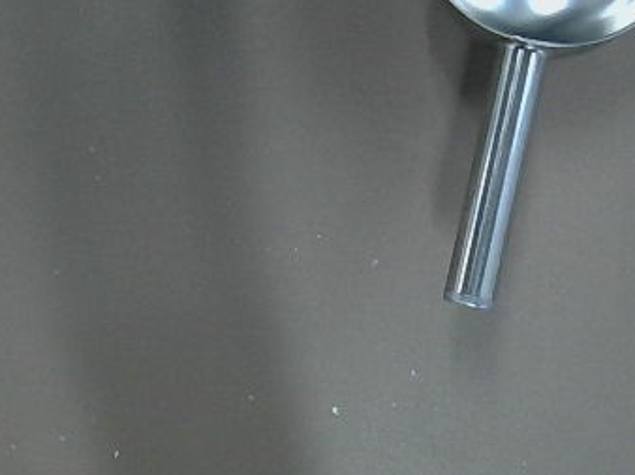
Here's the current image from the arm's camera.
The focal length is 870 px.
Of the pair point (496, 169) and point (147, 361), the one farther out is point (147, 361).
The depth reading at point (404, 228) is 36.8 centimetres.
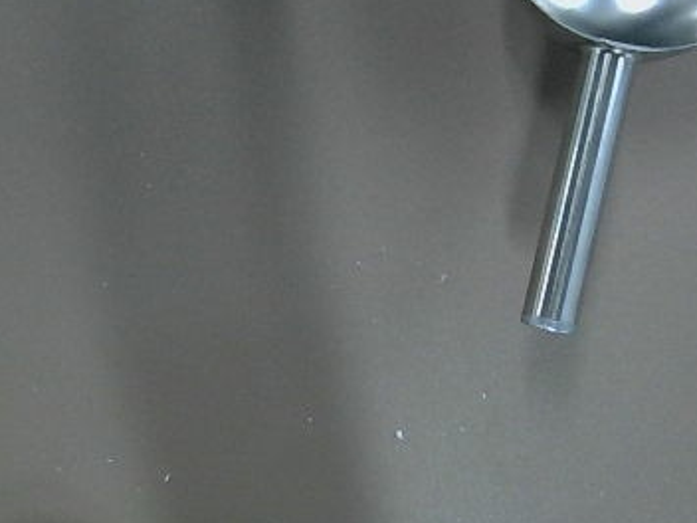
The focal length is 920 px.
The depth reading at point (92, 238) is 37.5 centimetres.
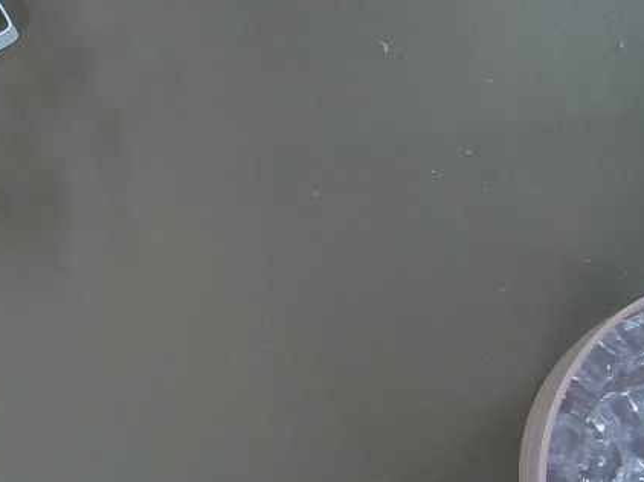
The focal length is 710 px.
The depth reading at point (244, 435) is 39.2 centimetres.
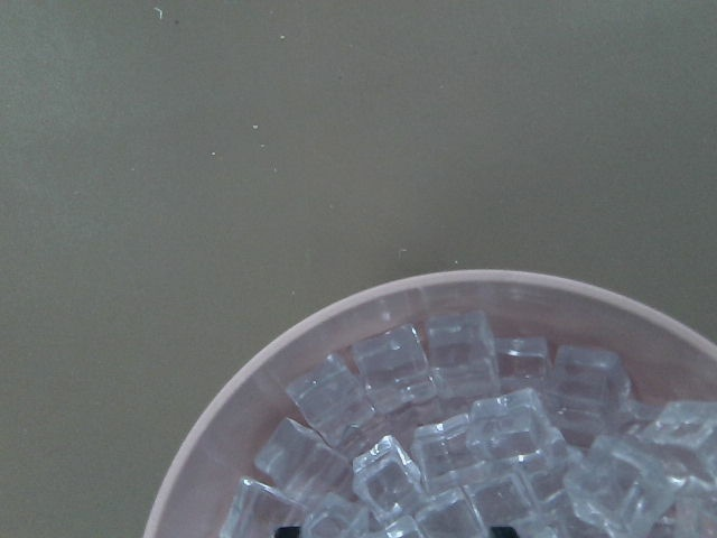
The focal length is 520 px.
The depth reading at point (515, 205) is 24.3 centimetres.
